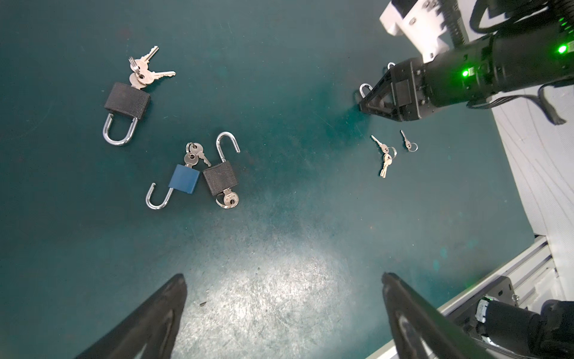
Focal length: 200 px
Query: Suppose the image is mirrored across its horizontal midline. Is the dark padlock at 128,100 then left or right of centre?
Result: left
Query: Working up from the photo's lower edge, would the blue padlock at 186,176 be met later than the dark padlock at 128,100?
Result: no
